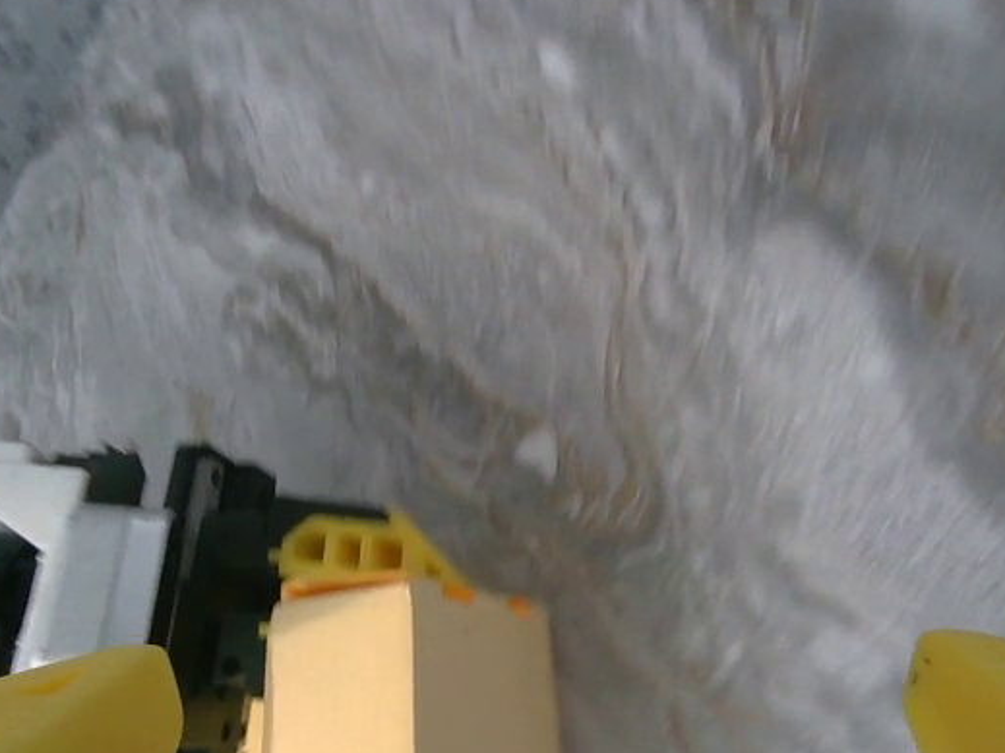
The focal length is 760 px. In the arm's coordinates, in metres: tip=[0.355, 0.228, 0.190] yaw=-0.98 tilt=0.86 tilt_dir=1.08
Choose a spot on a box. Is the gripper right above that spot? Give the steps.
Box: pixel (405, 719)
Spot straight below the gripper: (807, 635)
Offset right in the image ≈ -0.075 m
Offset up in the image ≈ -0.016 m
Image right, in the arm's axes = (cos(yaw), sin(yaw)) = (cos(-0.98), sin(-0.98)) = (0.557, -0.830)
Image up, in the arm's axes = (-sin(yaw), cos(yaw)) = (0.830, 0.557)
Move = offset right × image right + offset up × image up = -0.075 × (0.557, -0.830) + (-0.016) × (0.830, 0.557) = (-0.055, 0.053) m
Goal = tip + move = (0.355, 0.228) + (-0.055, 0.053) = (0.300, 0.281) m
Length of the move = √((-0.055)² + 0.053²) = 0.076 m
Lined up (within 0.02 m)? 0.076 ≥ 0.02, so no
